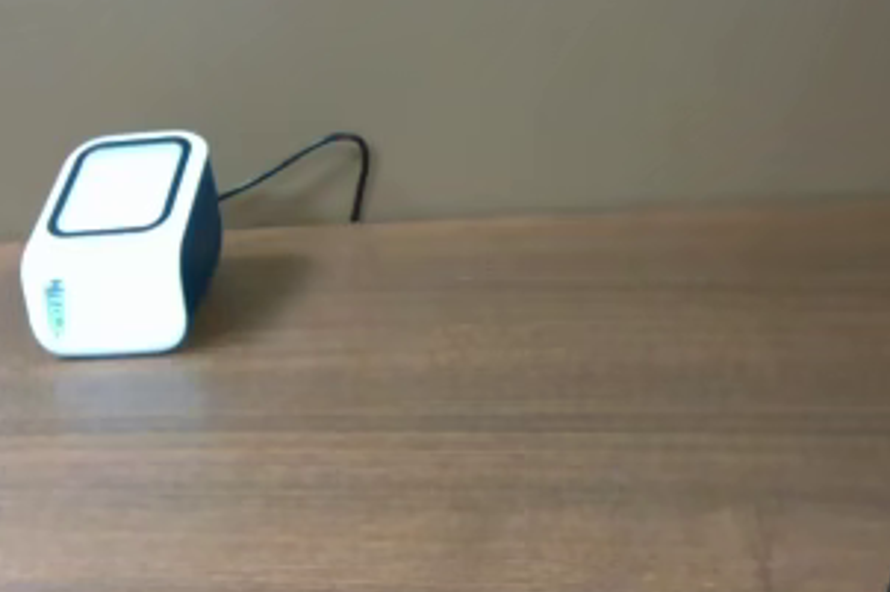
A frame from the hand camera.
<question>In this image, is the white box-shaped scanner narrower than 200 millimetres?
1. No
2. Yes</question>
<answer>2</answer>
